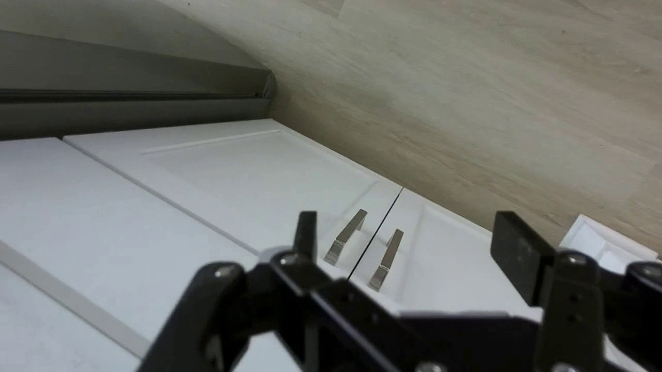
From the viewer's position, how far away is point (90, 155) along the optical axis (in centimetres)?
48.8

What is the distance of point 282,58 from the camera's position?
103.3 centimetres

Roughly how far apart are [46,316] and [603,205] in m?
1.03

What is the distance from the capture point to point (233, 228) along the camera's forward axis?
473 mm

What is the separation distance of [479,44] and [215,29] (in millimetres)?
709

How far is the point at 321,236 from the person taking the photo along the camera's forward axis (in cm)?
54.7

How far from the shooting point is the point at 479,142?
931 millimetres

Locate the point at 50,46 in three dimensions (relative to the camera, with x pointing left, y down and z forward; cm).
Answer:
(34.2, -17.0, 45.8)

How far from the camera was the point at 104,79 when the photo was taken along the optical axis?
552 millimetres

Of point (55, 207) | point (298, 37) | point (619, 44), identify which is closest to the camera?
point (55, 207)

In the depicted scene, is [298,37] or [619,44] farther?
[298,37]

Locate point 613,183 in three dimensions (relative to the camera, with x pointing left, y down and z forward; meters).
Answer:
(-0.637, -0.009, 0.865)

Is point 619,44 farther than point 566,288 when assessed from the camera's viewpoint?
Yes

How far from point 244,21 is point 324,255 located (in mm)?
805

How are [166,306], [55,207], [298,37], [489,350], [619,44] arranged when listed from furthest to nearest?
[298,37] → [619,44] → [55,207] → [166,306] → [489,350]

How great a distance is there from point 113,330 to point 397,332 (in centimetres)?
28.6

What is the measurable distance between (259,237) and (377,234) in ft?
0.74

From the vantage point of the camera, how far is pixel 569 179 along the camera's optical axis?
0.89 metres

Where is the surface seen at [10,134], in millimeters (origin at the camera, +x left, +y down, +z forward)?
(389, -64, 457)

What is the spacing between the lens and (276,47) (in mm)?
1031

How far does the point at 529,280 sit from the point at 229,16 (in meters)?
1.11

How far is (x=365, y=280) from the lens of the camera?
488 millimetres

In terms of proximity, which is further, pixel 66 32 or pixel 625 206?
pixel 625 206
